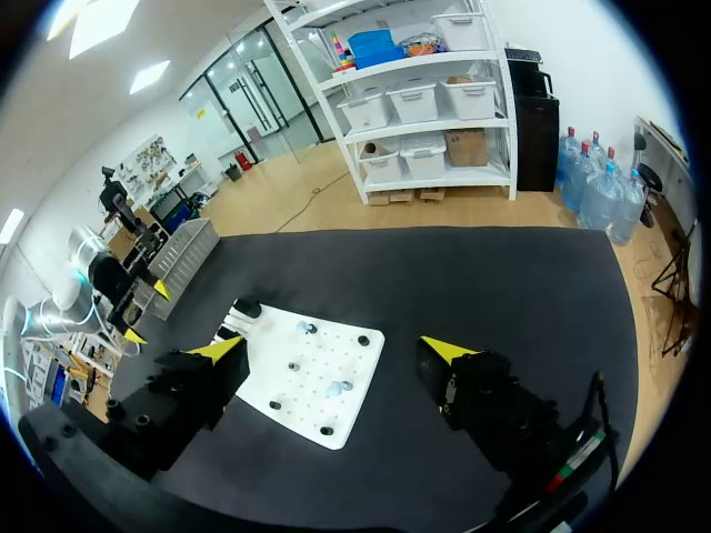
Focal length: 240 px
Input: Find out if the point at (353, 245) is farther than 900mm from the camera
Format: JSON
Output: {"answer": false}
Input: What depth does the camera see the earbuds near (306, 327) at? (Unit: mm) Format: JSON
Output: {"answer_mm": 324}
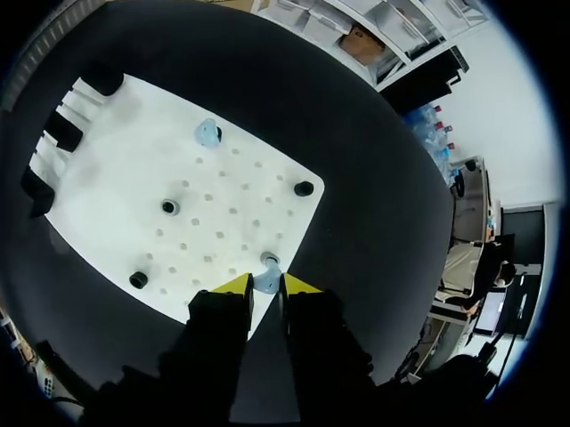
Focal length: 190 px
Input: Find out if the point at (305, 181) is farther than 80mm from the camera
Format: JSON
Output: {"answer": true}
Input: What depth does the camera see the board near (117, 160) at? (Unit: mm) Format: JSON
Output: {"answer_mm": 104}
